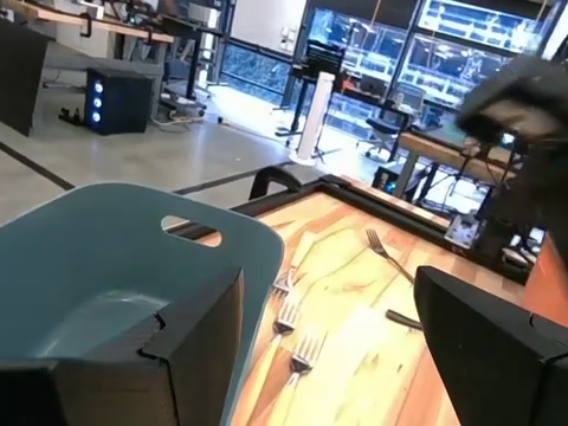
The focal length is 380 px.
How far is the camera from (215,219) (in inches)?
13.77

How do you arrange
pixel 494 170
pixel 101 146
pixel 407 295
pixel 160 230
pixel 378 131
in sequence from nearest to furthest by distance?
pixel 160 230
pixel 407 295
pixel 494 170
pixel 101 146
pixel 378 131

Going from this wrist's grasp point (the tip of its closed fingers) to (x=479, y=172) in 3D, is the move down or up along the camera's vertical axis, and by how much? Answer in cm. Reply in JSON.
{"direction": "up", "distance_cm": 22.2}

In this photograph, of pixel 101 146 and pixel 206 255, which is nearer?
pixel 206 255

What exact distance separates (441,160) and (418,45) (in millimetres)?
2346

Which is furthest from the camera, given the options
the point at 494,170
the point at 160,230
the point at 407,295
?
the point at 494,170

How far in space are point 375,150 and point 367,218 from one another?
3272mm

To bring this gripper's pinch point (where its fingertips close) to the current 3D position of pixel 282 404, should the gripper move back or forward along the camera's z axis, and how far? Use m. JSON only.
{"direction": "forward", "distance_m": 0.219}

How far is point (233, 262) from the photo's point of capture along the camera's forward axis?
14.17 inches

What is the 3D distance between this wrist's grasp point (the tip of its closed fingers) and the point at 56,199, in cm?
25.9

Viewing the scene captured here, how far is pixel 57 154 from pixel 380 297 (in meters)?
2.490

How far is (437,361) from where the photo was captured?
3.60 inches

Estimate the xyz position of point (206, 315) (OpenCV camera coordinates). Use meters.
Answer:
(-0.015, 0.020, 0.074)

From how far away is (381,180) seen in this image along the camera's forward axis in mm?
2772

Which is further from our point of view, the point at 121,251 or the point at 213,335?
the point at 121,251

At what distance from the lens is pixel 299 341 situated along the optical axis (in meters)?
0.406

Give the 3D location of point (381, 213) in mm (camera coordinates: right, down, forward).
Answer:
(208, 1, 809)

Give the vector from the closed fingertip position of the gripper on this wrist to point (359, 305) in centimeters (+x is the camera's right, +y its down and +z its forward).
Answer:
(8.5, 10.1, 38.8)

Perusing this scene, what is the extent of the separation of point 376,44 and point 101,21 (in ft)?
8.382

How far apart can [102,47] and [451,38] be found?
10.546 feet

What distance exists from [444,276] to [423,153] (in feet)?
6.630

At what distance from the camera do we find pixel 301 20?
13.292 ft

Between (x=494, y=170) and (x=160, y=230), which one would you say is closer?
(x=160, y=230)

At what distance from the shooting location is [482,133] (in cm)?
20.9

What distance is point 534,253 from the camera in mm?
714

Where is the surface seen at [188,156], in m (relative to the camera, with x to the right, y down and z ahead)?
(-0.743, -0.439, 3.023)

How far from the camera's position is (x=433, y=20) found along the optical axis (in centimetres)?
380.2
